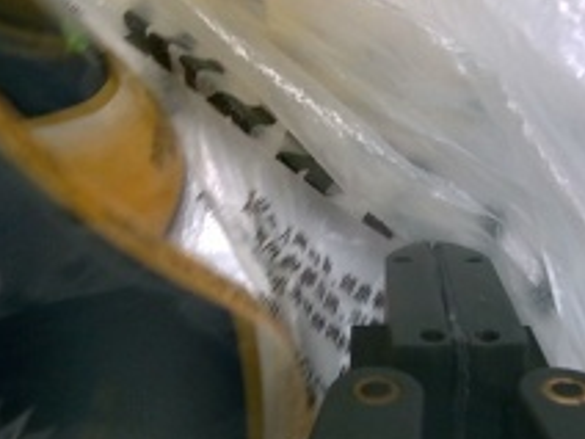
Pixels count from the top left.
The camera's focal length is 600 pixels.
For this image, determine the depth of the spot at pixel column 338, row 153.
around 0.140m

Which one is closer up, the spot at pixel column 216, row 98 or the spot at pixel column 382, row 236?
the spot at pixel column 382, row 236

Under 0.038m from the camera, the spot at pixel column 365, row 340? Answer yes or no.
no

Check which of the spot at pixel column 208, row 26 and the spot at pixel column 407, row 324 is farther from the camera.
the spot at pixel column 208, row 26

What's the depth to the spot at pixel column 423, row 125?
around 0.140m

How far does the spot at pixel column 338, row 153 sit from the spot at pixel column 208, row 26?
around 0.051m

